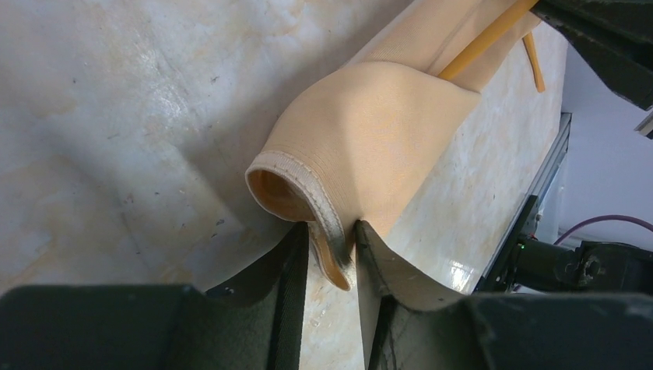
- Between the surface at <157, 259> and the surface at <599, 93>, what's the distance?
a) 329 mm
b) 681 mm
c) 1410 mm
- b
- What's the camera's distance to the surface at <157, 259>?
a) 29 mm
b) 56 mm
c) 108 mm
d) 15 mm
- c
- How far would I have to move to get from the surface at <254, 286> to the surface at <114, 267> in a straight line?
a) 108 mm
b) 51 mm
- b
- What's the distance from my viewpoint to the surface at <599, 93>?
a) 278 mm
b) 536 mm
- b
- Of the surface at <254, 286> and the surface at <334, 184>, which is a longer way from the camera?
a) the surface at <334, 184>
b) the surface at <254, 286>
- a
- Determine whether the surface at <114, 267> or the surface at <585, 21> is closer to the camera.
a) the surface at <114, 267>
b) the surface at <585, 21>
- a
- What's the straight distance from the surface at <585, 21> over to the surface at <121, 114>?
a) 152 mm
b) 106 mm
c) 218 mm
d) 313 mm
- c
